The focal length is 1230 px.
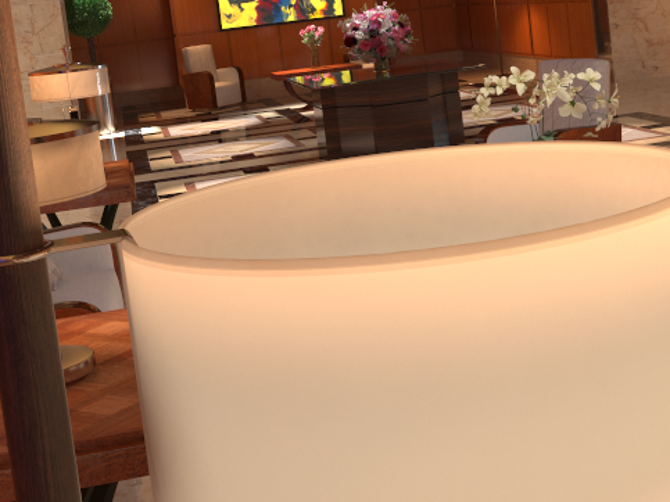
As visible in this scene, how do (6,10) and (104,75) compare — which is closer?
(6,10)

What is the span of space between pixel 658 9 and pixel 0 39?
15590mm

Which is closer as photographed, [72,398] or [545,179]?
[545,179]

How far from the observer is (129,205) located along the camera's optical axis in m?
10.1

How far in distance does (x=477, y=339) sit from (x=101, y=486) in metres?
2.78

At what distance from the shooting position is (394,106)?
10903 millimetres

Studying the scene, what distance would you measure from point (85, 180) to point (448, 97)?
8500 mm

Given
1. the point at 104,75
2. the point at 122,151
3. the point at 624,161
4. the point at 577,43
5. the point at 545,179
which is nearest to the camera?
the point at 624,161

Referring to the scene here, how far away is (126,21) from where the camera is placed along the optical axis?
20.8 metres

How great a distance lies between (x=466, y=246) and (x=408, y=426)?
77mm

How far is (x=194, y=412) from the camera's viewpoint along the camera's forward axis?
549mm

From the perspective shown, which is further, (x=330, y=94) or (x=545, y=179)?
(x=330, y=94)

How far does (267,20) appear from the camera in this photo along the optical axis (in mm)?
19023

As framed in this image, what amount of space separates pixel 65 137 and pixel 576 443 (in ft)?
8.88

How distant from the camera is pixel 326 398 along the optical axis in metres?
0.51

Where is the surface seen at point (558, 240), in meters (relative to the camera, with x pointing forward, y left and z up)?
(0.49, -0.09, 0.00)

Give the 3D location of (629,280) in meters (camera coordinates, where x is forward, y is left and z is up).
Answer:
(0.51, -0.12, -0.01)

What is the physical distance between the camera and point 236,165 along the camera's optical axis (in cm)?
1180

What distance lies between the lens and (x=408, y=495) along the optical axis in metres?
0.51

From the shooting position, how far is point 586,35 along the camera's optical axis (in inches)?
625

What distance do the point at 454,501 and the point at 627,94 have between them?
45.5 feet

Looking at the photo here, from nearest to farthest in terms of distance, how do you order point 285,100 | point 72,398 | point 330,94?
point 72,398 < point 330,94 < point 285,100

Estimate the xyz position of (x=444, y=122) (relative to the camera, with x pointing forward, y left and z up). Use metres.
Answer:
(11.37, -1.02, 1.19)
